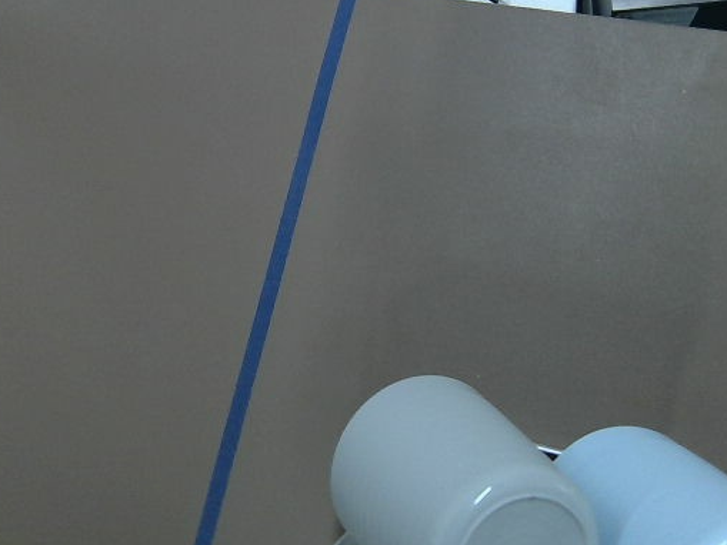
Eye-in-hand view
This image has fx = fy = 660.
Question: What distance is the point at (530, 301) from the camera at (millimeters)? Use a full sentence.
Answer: The z-distance from the camera to the point at (530, 301) is 352 mm.

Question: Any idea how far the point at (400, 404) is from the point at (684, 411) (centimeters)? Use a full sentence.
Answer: From the point at (400, 404) to the point at (684, 411) it is 17.2 cm.

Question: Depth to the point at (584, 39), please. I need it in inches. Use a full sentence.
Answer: The distance from the camera to the point at (584, 39) is 14.5 in.

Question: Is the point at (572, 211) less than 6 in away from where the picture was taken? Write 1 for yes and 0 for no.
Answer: 0

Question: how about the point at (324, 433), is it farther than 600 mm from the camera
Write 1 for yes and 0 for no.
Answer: 0

